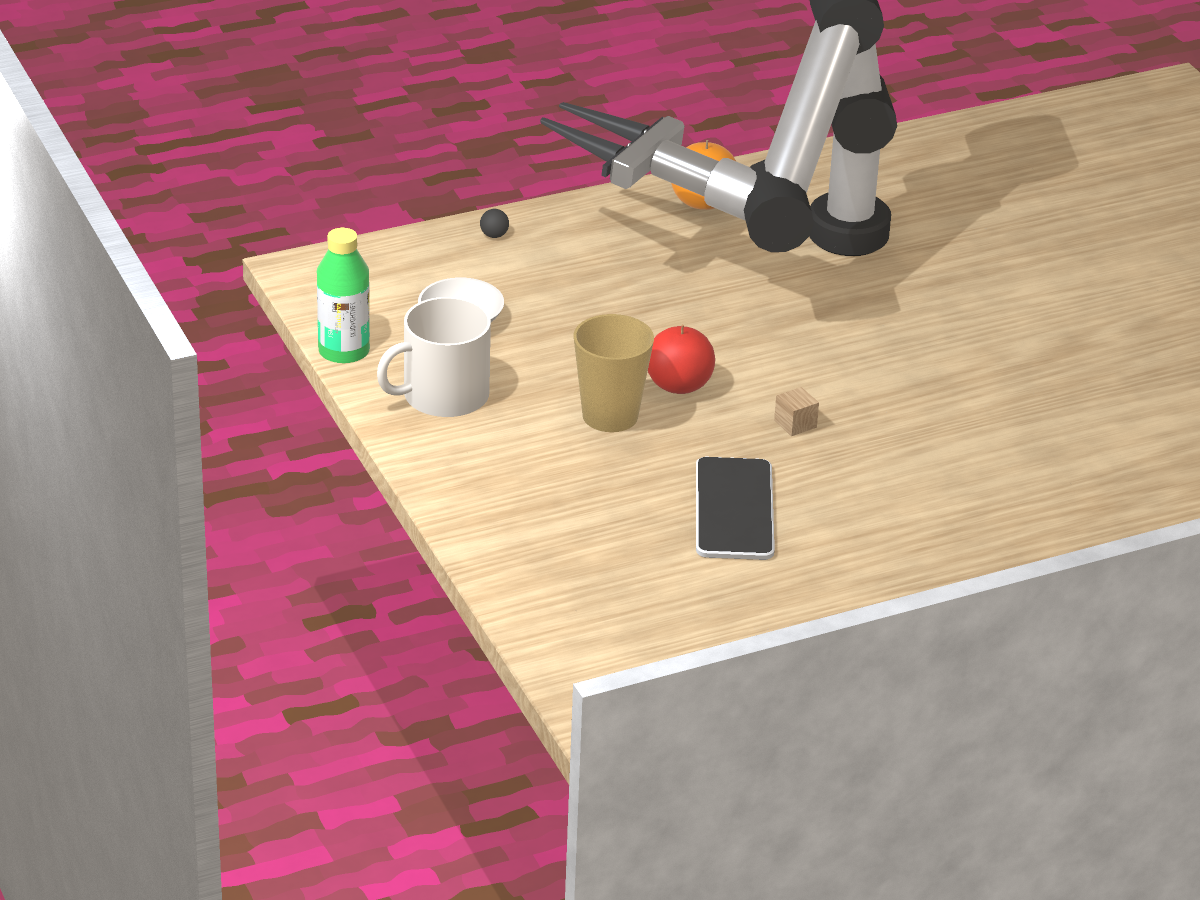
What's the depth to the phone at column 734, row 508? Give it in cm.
About 325 centimeters
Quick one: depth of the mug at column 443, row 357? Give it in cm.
About 333 centimeters
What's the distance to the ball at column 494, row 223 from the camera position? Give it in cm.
About 362 centimeters
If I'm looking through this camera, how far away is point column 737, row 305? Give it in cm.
About 355 centimeters
